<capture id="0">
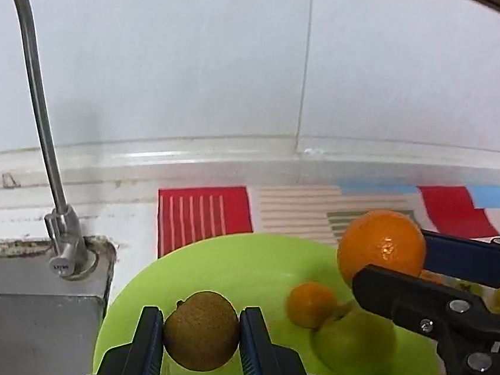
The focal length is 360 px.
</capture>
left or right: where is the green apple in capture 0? right
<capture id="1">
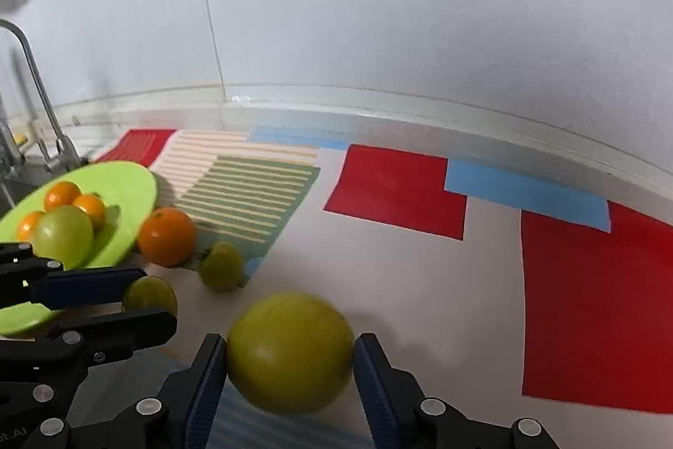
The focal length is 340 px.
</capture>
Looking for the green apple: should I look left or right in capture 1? left
